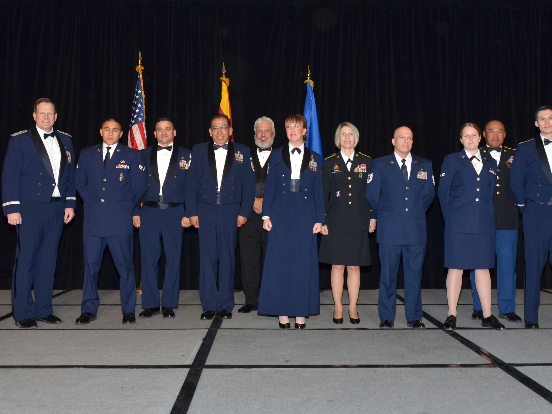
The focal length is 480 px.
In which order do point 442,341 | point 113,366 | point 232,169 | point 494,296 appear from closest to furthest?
point 113,366 → point 442,341 → point 232,169 → point 494,296

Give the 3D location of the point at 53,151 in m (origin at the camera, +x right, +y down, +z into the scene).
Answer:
(-1.81, -0.46, 3.98)

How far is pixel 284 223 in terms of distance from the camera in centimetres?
367

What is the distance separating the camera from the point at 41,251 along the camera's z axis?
3901mm

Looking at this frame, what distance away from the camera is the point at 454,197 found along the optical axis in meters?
3.69

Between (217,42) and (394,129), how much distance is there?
95.4 inches

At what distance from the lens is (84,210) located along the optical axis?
13.2 feet

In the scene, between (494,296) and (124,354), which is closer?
(124,354)

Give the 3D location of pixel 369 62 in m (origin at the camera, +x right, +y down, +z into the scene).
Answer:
(1.16, -1.79, 5.95)

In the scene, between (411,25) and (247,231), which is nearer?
(247,231)

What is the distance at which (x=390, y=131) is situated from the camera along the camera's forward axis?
591cm

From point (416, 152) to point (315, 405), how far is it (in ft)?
14.4

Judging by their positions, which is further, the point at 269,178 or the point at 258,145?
the point at 258,145

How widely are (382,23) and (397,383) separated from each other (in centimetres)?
484

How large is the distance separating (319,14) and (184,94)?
194 cm

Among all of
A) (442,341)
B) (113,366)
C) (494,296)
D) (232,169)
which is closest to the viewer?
(113,366)

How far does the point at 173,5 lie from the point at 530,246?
482cm

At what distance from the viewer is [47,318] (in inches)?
151

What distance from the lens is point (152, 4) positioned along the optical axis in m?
5.94

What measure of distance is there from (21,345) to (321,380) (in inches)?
79.2

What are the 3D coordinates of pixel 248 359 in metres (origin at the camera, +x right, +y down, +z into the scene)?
(-0.16, 0.88, 2.79)

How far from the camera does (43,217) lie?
12.6ft

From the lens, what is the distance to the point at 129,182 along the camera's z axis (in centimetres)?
400
